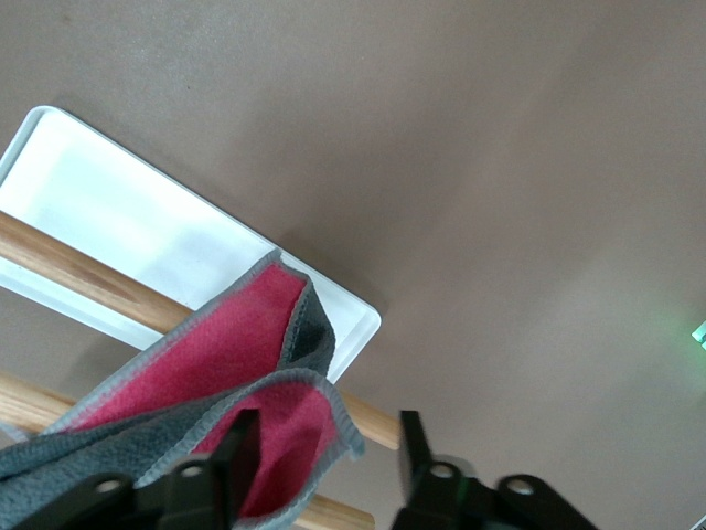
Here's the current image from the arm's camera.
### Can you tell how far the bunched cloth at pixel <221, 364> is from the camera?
around 18 centimeters

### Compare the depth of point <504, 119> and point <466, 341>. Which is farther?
point <466, 341>

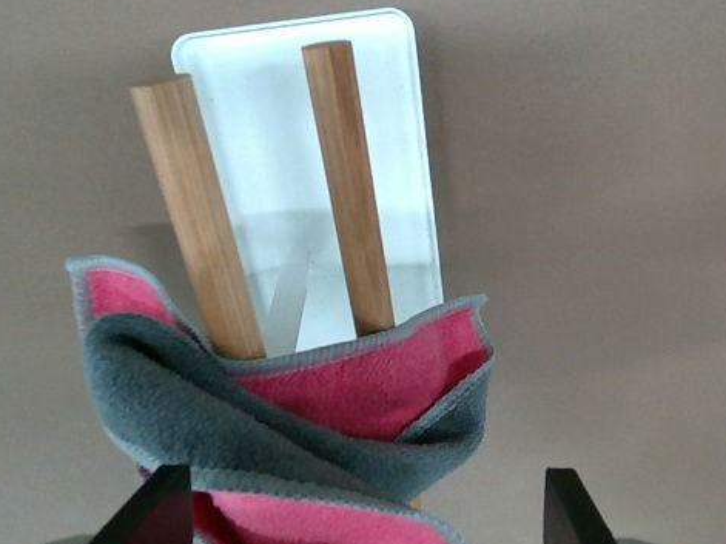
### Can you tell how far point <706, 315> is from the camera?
around 33 centimeters

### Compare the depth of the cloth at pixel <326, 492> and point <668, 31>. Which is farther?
point <668, 31>

